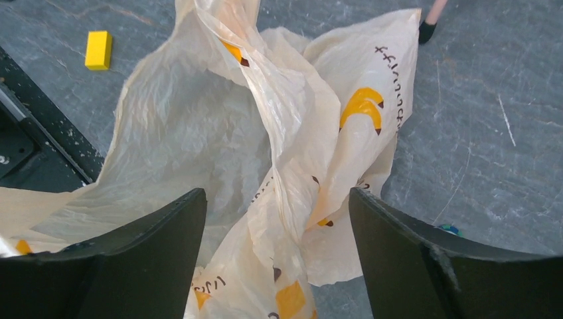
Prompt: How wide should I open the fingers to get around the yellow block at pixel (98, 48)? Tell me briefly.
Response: Something like 3.0 cm.

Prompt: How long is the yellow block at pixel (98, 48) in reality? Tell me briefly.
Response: 5.3 cm, roughly.

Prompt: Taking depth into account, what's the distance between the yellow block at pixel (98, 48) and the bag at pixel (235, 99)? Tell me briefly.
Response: The distance is about 19.4 cm.

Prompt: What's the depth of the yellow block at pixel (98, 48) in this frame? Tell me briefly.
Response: It's about 37.3 cm away.

